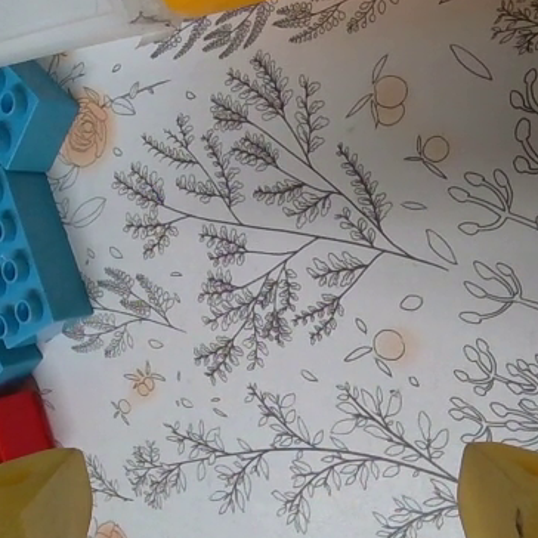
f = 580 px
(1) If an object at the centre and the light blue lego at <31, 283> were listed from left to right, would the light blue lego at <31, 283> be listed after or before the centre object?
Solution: before
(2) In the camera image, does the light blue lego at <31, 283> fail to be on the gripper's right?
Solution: yes
